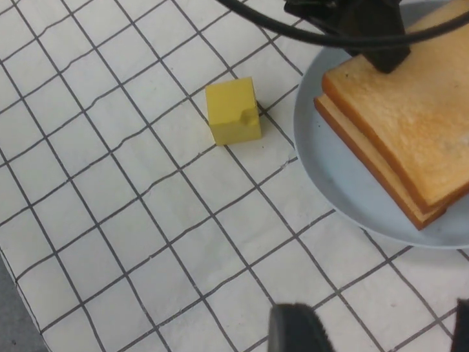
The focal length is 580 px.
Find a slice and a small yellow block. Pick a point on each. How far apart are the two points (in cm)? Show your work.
Slice: at (355, 139), depth ≈ 40.9 cm
Small yellow block: at (231, 97), depth ≈ 43.1 cm
Difference in the image plane ≈ 9.0 cm
Depth difference = 43.1 - 40.9 = 2.2 cm
Straight-line distance = √(difference in the image plane² + depth difference²) = √(9.0² + 2.2²) = 9.3 cm
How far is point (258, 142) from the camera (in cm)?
44.9
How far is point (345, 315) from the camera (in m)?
0.390
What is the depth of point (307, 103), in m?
0.440
